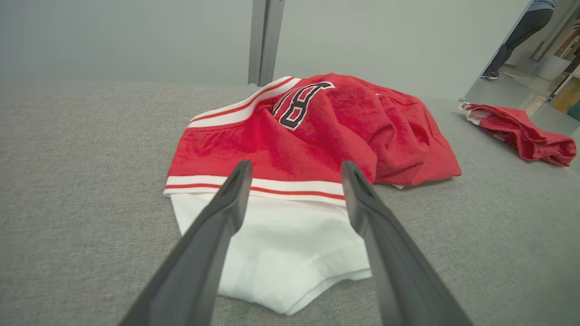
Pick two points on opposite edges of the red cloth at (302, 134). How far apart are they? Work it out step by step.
Real size ≈ 29.8 cm
Opposite edges: (185, 131), (445, 139)
Size in pixels = sqrt((445 - 185)^2 + (139 - 131)^2) = 260 px
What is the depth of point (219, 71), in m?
0.61
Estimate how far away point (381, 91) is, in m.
0.27
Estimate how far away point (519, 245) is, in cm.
21.3
